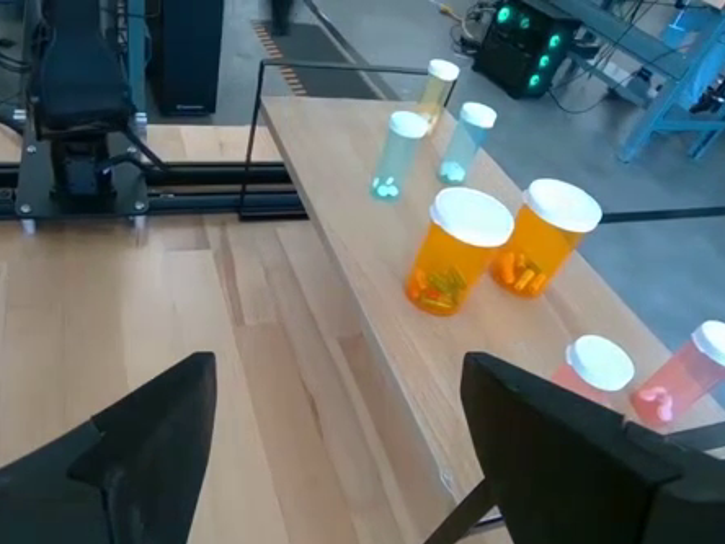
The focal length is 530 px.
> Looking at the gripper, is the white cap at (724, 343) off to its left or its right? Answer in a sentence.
The lateral correction needed for the white cap at (724, 343) is to the right.
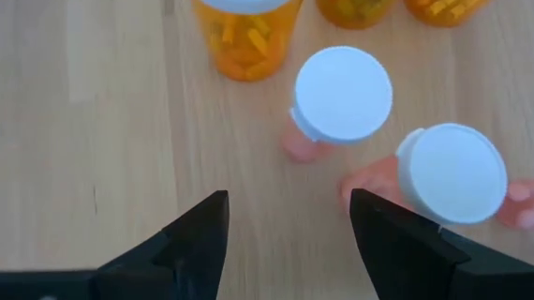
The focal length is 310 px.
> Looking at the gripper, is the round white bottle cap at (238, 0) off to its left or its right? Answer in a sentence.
The lateral correction needed for the round white bottle cap at (238, 0) is to the left.
